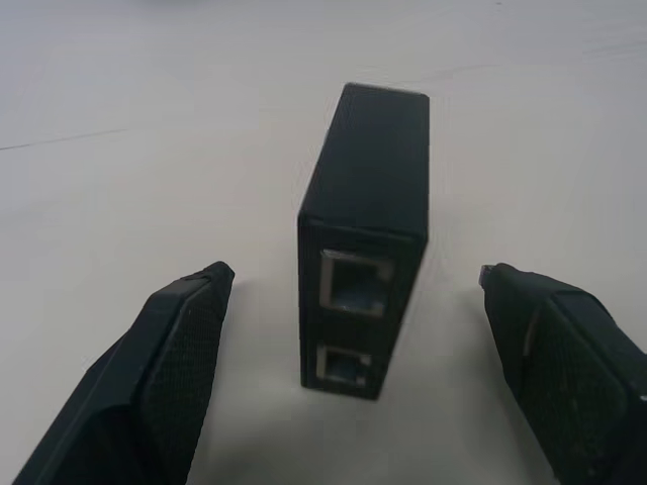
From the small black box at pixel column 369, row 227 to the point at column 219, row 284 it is two inches.
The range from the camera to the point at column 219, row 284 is four inches.
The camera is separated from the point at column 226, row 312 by four inches.
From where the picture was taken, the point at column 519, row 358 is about three inches away.
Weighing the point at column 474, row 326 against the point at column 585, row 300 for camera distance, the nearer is the point at column 585, row 300.
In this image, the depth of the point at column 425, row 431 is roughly three inches.
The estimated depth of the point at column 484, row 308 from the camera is four inches.
